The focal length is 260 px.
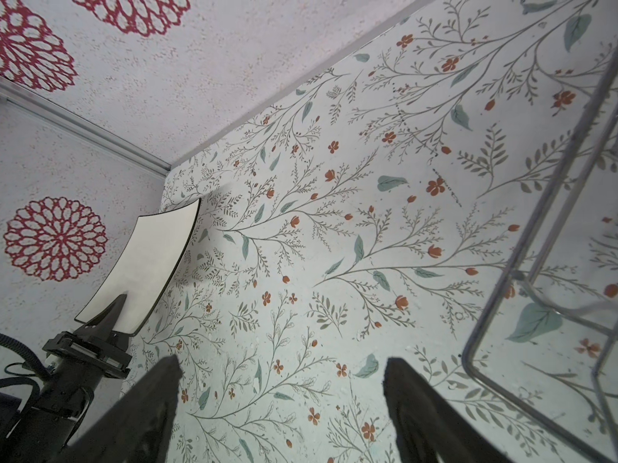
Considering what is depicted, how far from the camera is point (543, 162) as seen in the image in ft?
0.744

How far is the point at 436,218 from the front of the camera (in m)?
0.259

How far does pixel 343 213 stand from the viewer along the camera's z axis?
31.7cm

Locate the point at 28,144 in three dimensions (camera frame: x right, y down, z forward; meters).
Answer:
(-0.585, -0.171, 0.477)

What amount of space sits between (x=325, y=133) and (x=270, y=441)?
0.365 m

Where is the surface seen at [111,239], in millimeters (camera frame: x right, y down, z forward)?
(-484, 18, 586)

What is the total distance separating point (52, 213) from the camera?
49.7 centimetres

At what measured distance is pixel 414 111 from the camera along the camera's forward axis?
30.2cm

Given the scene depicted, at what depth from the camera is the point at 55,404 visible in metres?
0.288

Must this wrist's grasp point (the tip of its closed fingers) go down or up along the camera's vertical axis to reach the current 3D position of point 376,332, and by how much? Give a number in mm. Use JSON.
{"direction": "down", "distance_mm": 43}

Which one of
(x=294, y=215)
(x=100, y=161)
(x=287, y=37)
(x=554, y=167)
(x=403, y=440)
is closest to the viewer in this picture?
(x=403, y=440)

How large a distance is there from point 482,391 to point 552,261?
103 millimetres

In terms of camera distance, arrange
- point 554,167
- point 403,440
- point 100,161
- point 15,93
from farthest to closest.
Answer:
point 100,161 > point 15,93 > point 554,167 > point 403,440

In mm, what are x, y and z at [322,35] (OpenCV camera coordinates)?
(19, -292, 410)

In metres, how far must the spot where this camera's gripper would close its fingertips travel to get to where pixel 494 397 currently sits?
0.192

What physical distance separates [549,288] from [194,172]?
592mm

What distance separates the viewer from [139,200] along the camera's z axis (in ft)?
2.148

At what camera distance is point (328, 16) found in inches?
15.28

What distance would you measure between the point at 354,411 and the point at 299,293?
12.3 centimetres

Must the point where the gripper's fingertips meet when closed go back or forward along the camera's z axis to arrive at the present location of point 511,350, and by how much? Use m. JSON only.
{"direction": "forward", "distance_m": 0.111}

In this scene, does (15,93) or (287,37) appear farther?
(15,93)

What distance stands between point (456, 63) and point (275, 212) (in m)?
0.268

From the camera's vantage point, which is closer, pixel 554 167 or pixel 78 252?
pixel 554 167

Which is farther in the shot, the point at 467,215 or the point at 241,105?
the point at 241,105

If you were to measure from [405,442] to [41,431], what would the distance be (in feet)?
1.357

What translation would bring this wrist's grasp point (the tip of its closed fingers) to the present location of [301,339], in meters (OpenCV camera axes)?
(0.000, 0.068, 0.208)

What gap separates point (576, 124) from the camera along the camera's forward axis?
0.222 metres
